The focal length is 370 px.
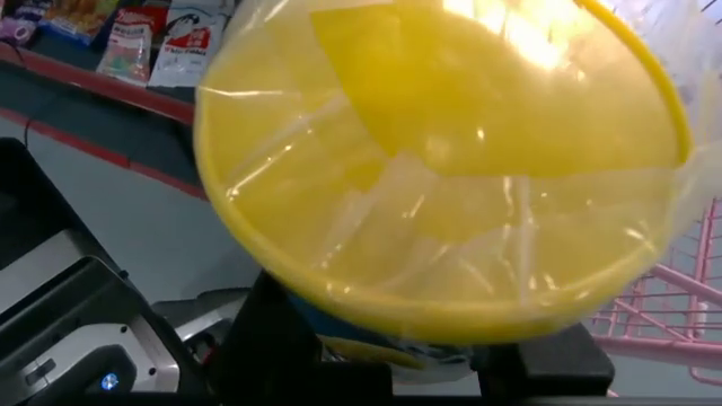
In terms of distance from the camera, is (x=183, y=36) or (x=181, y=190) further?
(x=181, y=190)

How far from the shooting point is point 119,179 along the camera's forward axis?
4.038 feet

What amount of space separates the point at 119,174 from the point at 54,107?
1.134 ft

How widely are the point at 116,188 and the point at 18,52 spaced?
490 mm

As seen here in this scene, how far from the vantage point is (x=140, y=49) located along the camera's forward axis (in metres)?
0.73

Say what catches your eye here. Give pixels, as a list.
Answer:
- yellow lid (440, 169)

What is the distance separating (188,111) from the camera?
0.70 metres

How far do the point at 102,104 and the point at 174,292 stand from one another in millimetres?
709

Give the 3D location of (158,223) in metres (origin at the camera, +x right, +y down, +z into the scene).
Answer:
(-0.627, 0.061, 1.166)

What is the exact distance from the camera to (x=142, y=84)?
72.9 centimetres

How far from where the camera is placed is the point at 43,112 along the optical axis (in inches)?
50.49

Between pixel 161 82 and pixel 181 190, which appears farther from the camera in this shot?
pixel 181 190

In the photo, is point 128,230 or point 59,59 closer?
point 59,59

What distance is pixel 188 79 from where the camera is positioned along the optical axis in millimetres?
700

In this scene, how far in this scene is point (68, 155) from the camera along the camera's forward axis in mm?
1282

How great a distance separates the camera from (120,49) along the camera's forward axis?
748 mm

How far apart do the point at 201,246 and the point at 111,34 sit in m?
0.58

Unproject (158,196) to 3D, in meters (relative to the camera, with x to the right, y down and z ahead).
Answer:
(-0.643, -0.024, 1.194)
